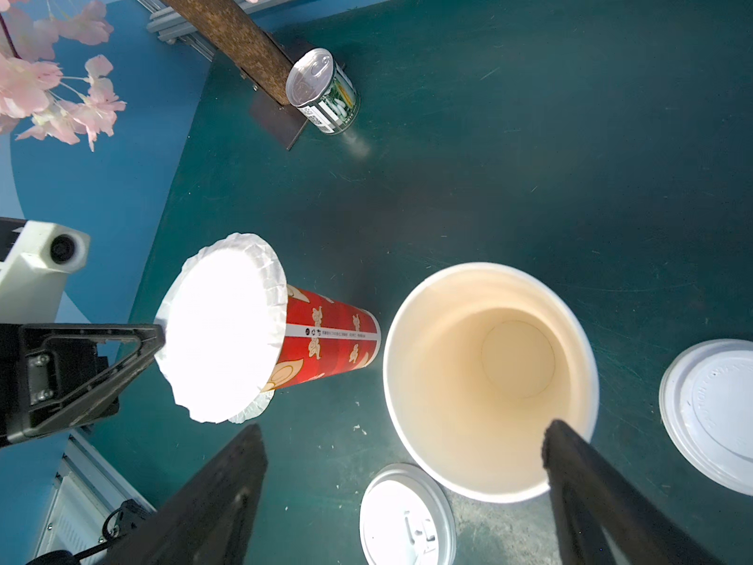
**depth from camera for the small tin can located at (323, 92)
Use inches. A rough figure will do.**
Approx. 15 in.

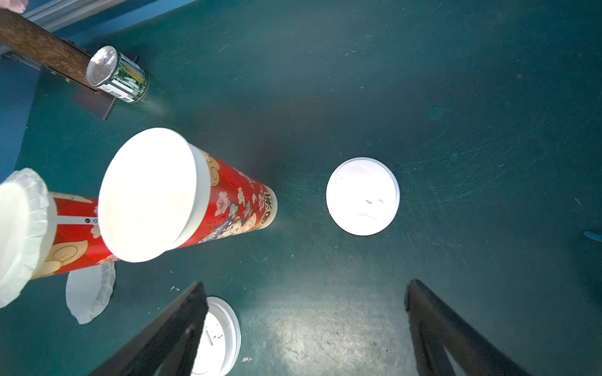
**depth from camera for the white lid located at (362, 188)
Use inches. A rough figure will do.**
Approx. 10 in.

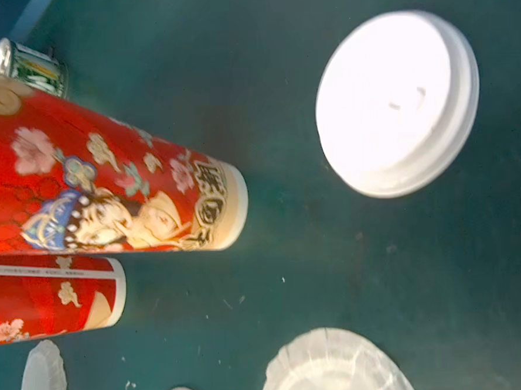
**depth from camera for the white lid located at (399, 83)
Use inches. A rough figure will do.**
Approx. 8 in.

